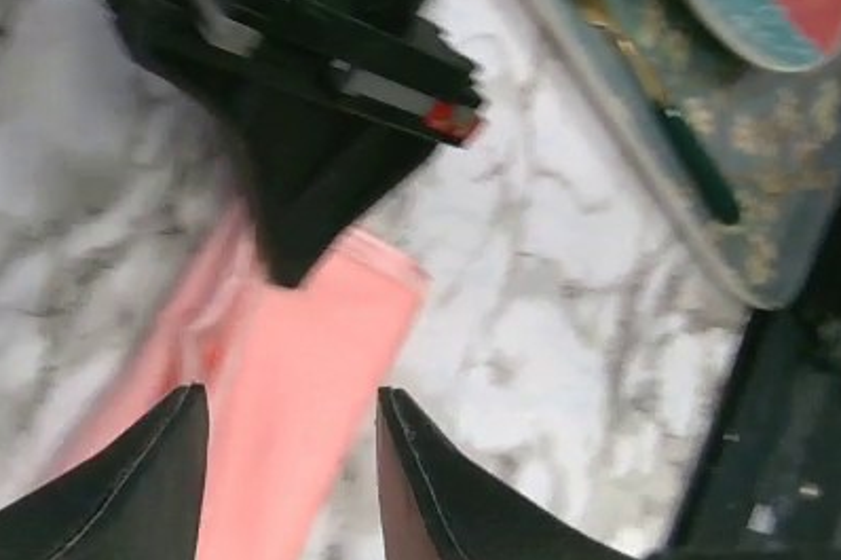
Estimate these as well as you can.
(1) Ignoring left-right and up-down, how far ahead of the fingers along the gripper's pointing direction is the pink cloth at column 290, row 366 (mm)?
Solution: about 85 mm
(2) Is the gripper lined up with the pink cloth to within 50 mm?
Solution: no
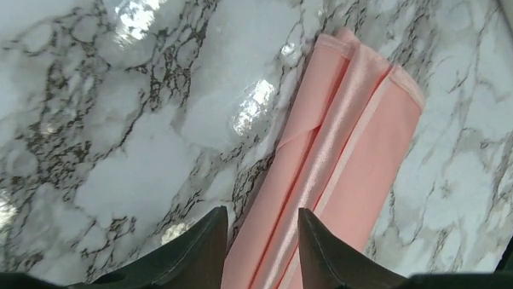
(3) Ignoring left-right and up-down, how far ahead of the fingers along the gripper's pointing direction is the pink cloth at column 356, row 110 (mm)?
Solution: about 71 mm
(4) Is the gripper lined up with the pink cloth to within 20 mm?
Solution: no
